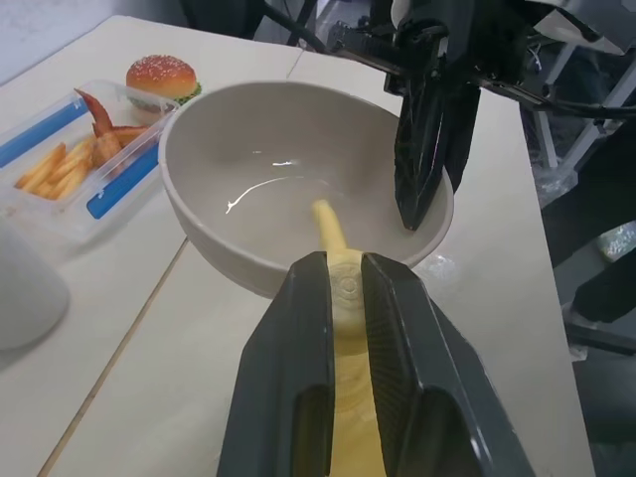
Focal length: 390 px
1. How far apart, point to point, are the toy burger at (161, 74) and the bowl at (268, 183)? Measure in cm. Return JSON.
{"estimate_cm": 33.4}
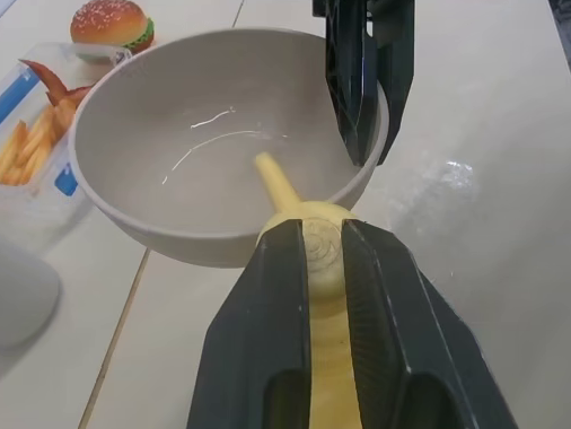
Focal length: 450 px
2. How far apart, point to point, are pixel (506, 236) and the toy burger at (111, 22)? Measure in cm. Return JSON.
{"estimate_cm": 42.7}
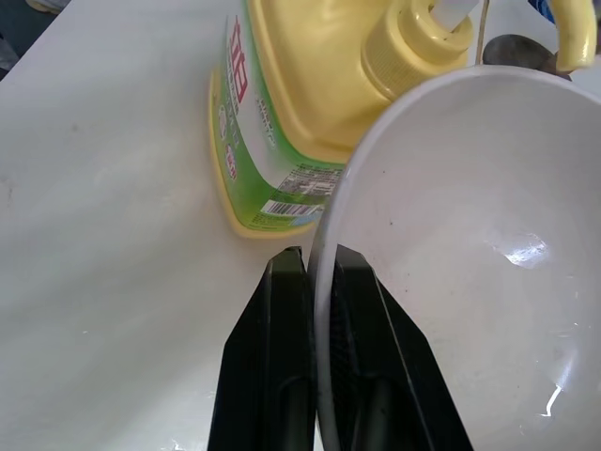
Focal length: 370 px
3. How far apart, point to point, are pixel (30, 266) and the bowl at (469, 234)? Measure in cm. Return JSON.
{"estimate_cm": 24.2}
